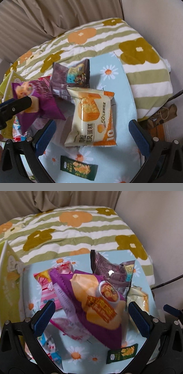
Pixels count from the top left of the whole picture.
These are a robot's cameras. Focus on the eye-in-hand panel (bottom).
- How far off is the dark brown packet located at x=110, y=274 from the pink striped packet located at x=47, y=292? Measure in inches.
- 5.3 in
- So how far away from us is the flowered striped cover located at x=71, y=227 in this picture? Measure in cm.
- 55.5 cm
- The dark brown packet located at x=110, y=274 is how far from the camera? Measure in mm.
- 172 mm
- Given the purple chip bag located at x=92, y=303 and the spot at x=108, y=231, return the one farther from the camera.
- The spot at x=108, y=231
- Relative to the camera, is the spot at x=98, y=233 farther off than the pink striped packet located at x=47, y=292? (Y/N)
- Y
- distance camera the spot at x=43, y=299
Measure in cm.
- 15.6 cm
